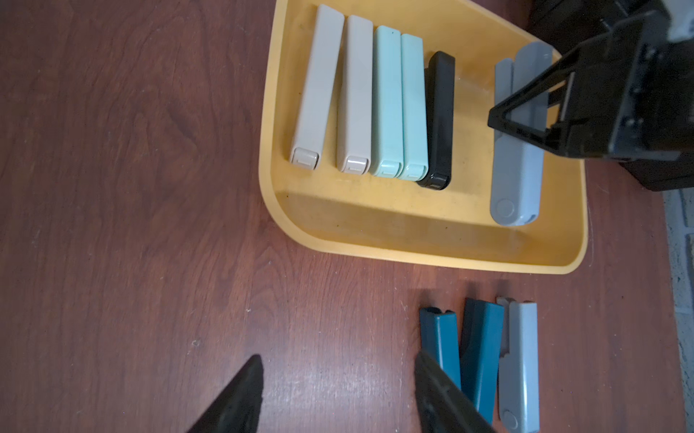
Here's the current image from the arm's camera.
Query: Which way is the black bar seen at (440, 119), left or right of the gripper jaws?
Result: right
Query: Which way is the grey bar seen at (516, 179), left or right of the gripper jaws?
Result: right
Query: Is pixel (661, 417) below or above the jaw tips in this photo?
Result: below
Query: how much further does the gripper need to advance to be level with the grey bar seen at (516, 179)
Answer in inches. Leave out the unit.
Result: 5.5
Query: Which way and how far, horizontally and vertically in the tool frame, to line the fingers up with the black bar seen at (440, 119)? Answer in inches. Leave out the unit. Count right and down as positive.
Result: (4.1, -2.3)
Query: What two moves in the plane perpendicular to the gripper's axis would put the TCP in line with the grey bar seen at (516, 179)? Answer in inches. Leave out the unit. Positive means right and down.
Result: (5.9, -0.8)
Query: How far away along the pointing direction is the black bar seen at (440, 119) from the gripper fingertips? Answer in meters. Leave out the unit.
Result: 0.213
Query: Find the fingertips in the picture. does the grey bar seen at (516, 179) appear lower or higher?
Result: higher
